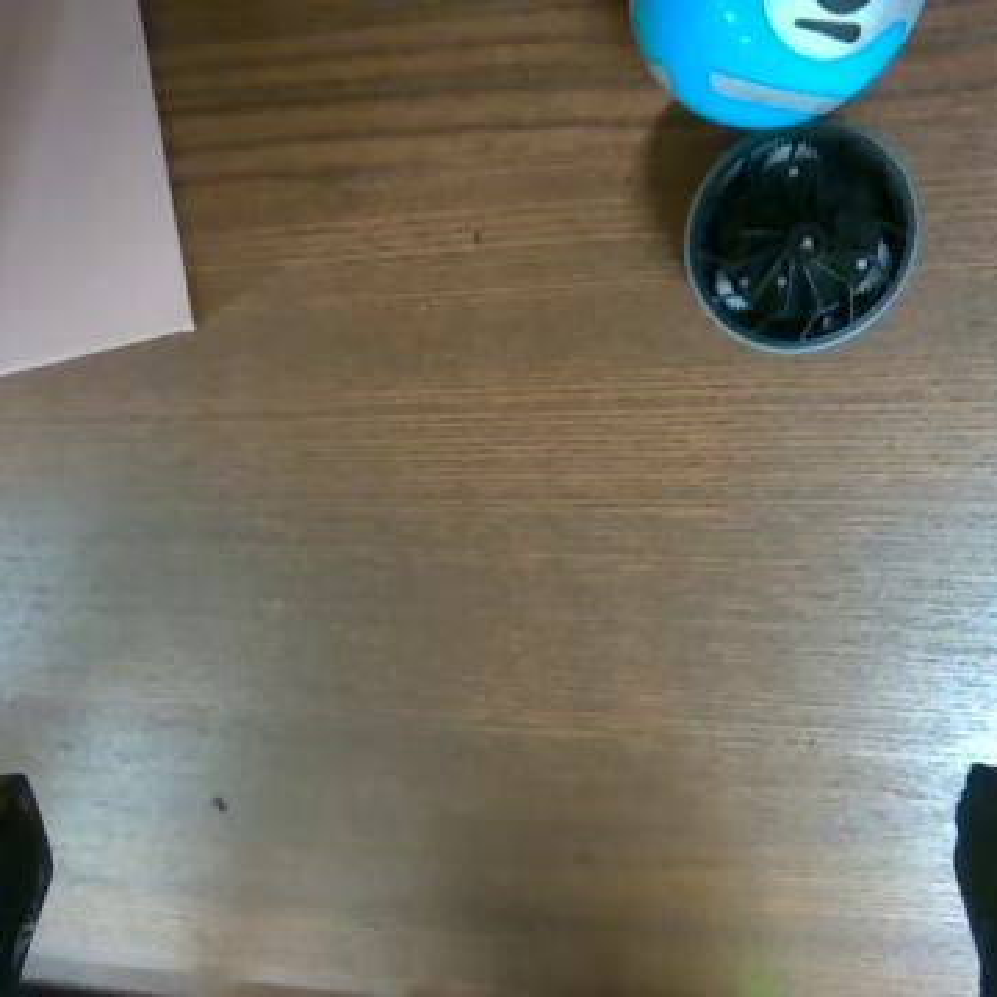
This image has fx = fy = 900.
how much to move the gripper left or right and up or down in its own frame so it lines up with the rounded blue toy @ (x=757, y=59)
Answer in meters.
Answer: Right: 0.054 meters / up: 0.076 meters.
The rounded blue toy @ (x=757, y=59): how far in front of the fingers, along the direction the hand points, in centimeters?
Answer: 12.2 centimeters.
